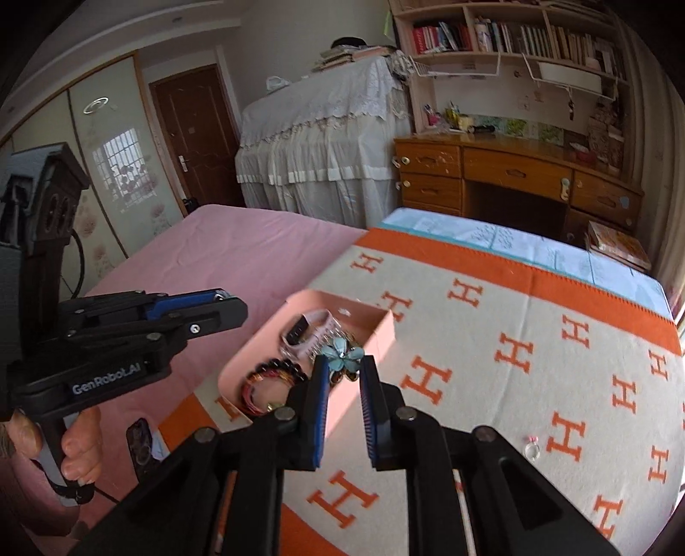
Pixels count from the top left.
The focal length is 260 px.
* **camera depth of the blue flower brooch seen at (x=341, y=354):** 13cm.
* **distance between the blue flower brooch seen at (x=341, y=354) and point (x=388, y=255):** 35cm.
* **distance camera to the H-patterned blanket seen at (x=535, y=342):** 25cm.
* **point (x=194, y=205) z distance from camera:** 239cm.
* **point (x=523, y=344) observed depth:** 25cm.
